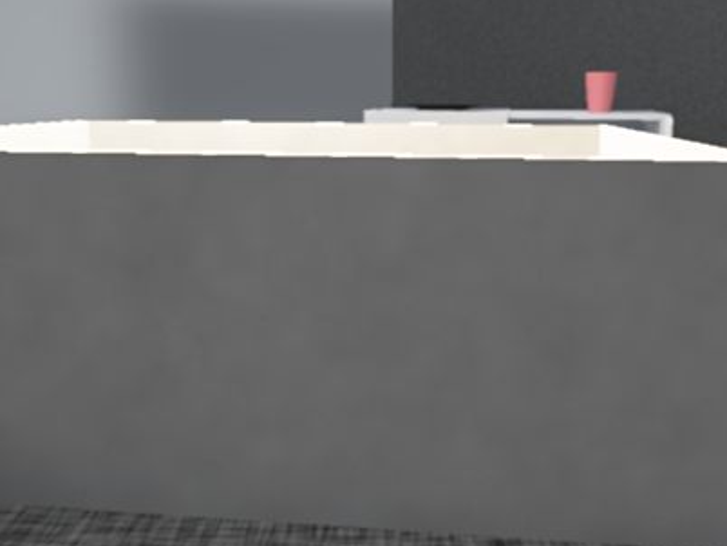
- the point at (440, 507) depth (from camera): 40 cm
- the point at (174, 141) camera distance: 77 cm
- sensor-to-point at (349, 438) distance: 39 cm
